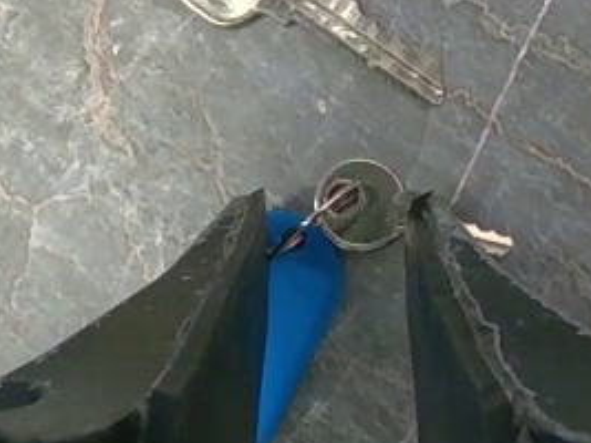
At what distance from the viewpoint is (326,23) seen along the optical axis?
15.6 cm

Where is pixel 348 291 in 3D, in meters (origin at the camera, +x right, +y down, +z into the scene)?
(0.009, 0.011, 0.159)

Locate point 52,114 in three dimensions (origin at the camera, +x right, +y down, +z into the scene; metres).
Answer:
(-0.041, -0.018, 0.162)

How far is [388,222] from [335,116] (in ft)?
0.064

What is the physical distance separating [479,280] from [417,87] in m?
0.056

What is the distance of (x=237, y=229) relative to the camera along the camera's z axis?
0.128 m

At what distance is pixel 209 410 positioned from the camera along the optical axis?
8.5cm

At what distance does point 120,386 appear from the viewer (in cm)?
8.0

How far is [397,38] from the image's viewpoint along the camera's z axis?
15.6cm

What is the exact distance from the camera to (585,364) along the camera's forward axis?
0.276 ft

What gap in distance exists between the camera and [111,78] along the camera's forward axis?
16.1 cm

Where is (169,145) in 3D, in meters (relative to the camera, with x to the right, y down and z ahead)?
(-0.021, -0.013, 0.161)

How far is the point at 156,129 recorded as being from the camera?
0.528ft

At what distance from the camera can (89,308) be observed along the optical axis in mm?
163

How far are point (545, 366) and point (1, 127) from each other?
0.363 ft
